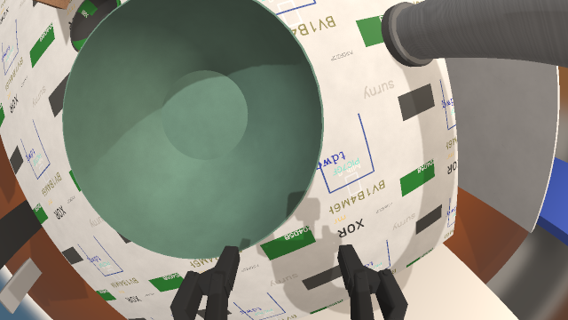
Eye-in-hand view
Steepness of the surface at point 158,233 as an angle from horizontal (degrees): 84
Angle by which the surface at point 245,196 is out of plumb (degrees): 24
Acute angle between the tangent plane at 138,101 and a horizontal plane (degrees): 52
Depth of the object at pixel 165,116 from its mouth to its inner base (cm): 10.9
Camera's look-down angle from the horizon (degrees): 70
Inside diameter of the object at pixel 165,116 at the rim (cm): 19.9
